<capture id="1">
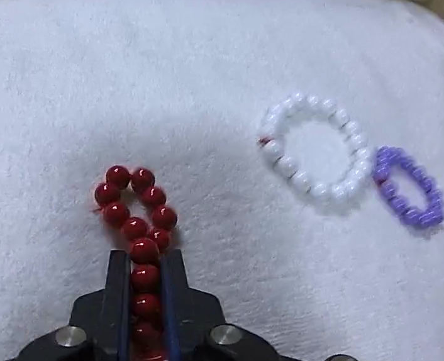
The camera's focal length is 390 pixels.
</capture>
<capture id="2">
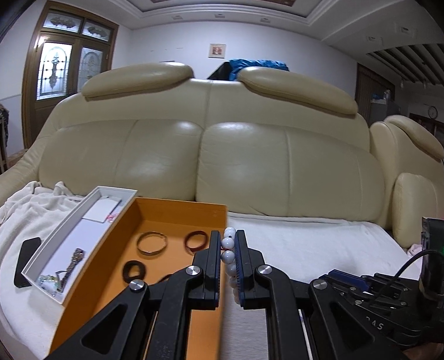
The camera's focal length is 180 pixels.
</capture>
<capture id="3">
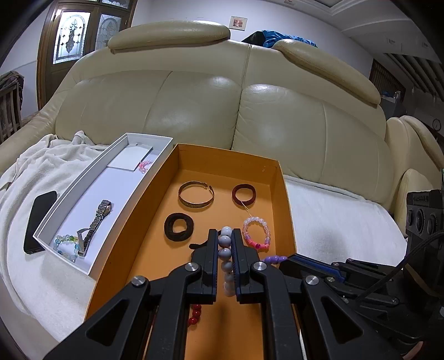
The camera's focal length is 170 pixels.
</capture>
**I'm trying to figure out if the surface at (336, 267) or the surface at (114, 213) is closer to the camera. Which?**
The surface at (336, 267).

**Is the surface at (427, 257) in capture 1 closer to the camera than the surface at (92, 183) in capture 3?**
Yes.

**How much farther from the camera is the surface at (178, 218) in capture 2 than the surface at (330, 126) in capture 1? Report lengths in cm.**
16.2 centimetres.

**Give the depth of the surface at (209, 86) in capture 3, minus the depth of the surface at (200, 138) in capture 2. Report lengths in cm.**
-11.2 centimetres.

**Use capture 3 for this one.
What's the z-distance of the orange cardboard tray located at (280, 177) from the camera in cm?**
28.2 centimetres.

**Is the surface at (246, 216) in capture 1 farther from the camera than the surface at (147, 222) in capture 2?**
No.

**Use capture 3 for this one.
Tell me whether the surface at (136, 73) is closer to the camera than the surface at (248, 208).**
No.

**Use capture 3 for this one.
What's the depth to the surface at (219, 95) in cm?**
42.4 centimetres.

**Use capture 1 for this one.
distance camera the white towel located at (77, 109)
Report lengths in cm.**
16.7 centimetres.

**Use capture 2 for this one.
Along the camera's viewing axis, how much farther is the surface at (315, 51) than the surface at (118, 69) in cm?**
223.7 centimetres.

